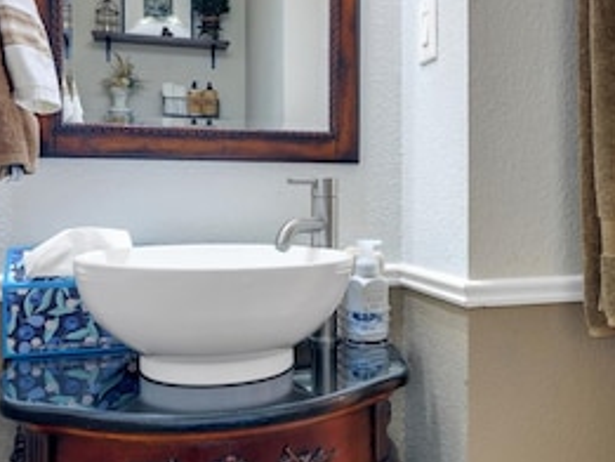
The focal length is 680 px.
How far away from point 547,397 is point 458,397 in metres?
0.17

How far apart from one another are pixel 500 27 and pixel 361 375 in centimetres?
65

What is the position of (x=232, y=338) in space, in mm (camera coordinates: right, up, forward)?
(-101, -151, 1015)

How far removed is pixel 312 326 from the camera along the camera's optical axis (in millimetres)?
1064

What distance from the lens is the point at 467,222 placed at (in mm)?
1193

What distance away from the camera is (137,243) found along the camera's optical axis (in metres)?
1.44

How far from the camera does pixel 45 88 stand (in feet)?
3.47

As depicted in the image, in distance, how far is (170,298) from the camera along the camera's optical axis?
0.98 metres

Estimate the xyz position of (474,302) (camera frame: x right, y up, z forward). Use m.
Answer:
(0.30, -0.13, 1.18)

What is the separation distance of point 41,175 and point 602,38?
3.55 feet

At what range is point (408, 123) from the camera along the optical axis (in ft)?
4.81

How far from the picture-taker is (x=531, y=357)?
122 cm

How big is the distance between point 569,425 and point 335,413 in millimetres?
502

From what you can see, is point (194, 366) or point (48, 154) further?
point (48, 154)

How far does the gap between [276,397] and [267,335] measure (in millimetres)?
90

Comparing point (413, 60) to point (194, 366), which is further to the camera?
point (413, 60)

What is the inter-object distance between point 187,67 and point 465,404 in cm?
88

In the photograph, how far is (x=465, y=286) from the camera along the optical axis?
1181mm

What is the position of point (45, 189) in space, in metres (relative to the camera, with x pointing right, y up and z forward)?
(-0.49, 0.08, 1.40)

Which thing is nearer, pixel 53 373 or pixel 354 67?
pixel 53 373

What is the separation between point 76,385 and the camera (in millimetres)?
1130
